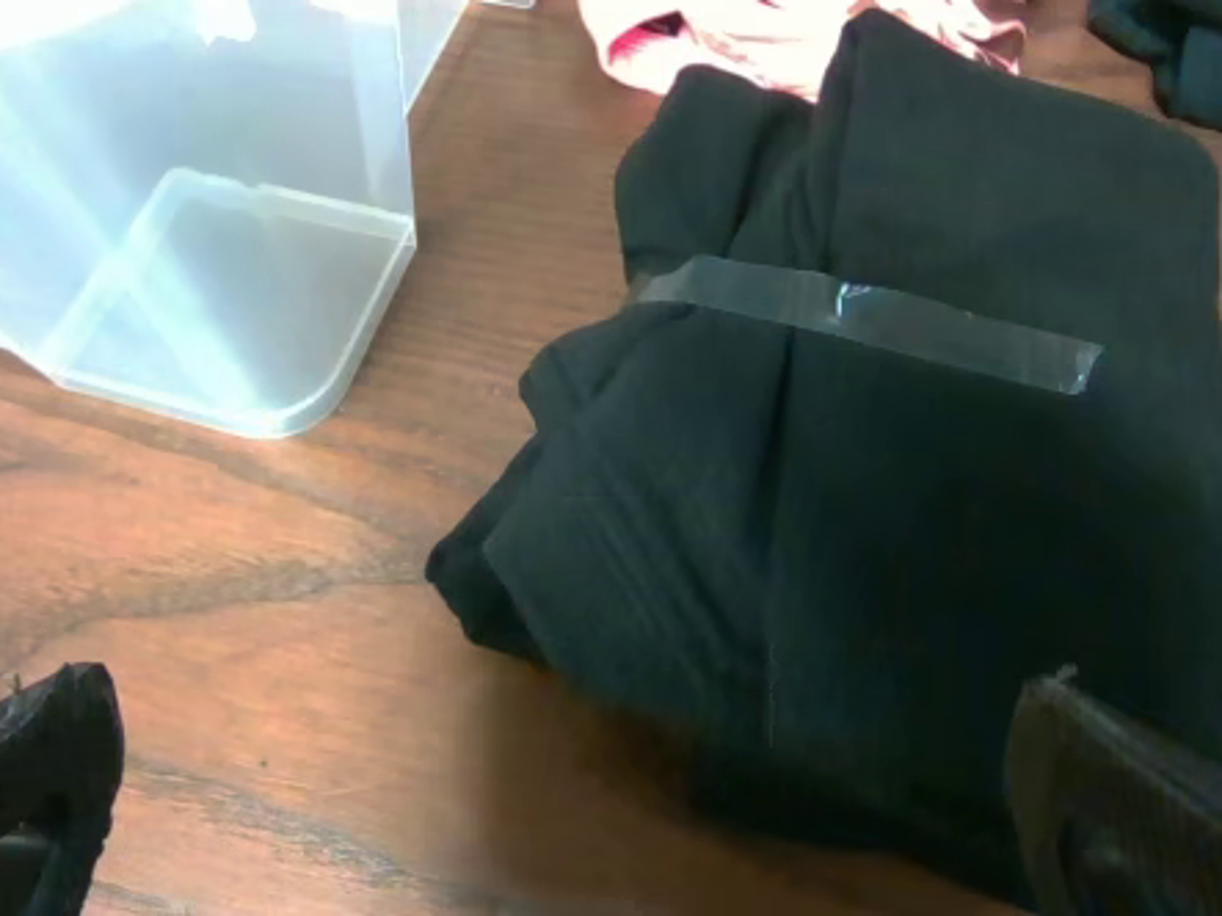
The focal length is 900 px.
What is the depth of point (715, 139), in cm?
20.6
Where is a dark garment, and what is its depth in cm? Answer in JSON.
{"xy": [812, 531], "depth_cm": 15.7}
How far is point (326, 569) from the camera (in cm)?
19.6
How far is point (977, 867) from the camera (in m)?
0.158
